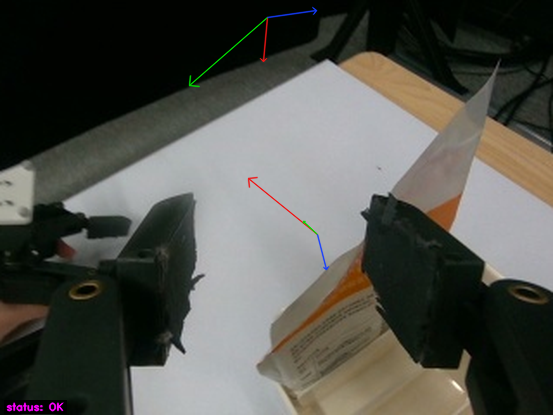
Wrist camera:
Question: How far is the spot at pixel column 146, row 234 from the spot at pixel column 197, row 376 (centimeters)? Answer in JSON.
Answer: {"estimate_cm": 25.6}

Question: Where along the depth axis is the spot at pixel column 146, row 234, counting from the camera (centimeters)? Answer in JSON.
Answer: {"estimate_cm": 8.0}

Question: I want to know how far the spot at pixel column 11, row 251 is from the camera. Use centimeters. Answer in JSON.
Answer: {"estimate_cm": 26.2}

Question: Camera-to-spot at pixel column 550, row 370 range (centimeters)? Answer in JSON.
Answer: {"estimate_cm": 5.5}

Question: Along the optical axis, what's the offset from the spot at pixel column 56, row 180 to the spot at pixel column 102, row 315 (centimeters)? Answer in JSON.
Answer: {"estimate_cm": -123.8}

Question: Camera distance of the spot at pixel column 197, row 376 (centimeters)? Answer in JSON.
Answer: {"estimate_cm": 29.7}

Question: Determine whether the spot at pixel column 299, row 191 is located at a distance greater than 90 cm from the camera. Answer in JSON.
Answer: {"estimate": false}

